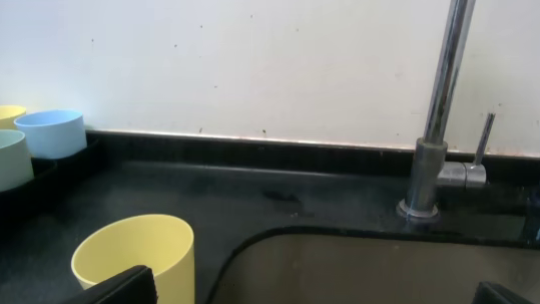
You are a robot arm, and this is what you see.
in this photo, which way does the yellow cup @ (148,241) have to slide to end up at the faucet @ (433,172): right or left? Right
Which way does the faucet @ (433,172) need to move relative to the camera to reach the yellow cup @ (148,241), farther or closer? Closer
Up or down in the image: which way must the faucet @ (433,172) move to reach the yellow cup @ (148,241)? Down
